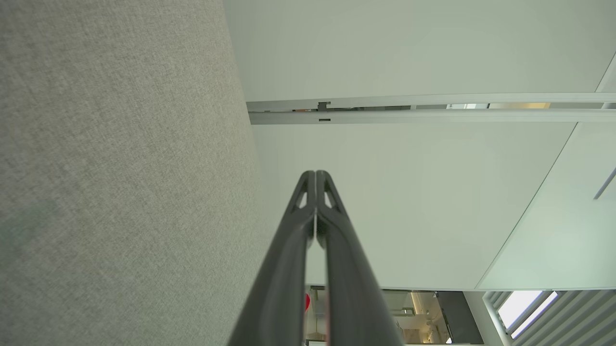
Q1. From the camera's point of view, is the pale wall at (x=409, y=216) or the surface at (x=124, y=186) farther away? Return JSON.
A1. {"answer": "pale wall at (x=409, y=216)"}

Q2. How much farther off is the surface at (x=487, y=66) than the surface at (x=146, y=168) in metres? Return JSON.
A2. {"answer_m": 0.420}

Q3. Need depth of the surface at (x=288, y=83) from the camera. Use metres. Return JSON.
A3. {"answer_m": 0.649}

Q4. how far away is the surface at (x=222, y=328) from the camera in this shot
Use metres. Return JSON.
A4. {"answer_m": 0.276}

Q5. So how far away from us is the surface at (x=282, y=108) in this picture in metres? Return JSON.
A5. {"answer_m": 0.696}

